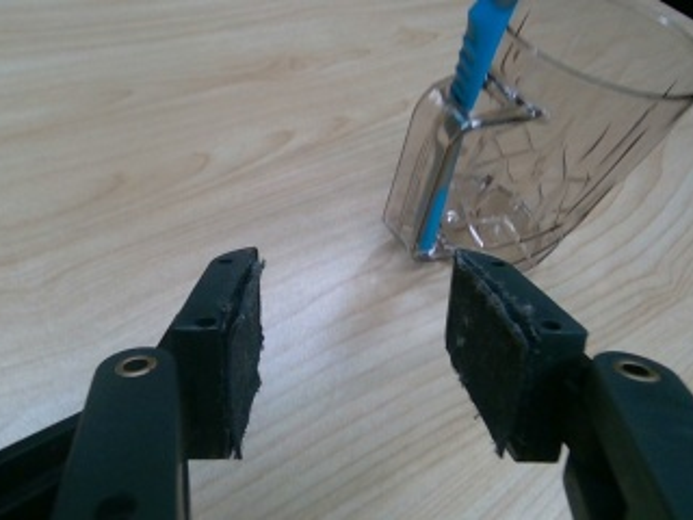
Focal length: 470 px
**Question:** At what distance from the camera does the mug located at (553, 139) appear? Use centimetres.
**Answer:** Depth: 16.2 cm.

**Question:** Need to know how much deeper the spot at (267, 304) is than the spot at (427, 105). Use centimetres.
**Answer:** by 3.5 cm

**Question:** Would you say the spot at (33, 128) sits under 50 cm away from the camera?
**Answer:** Yes

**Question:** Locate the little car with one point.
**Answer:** I'd need a view that shows the little car, and this one doesn't.

